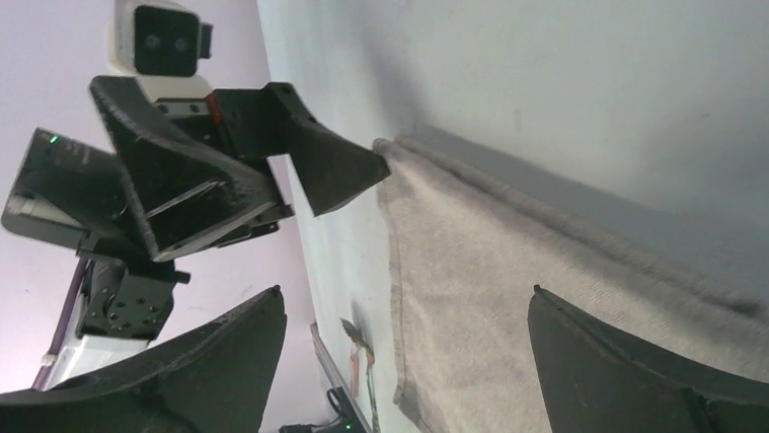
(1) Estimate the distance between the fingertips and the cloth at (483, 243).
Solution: ~10.0 centimeters
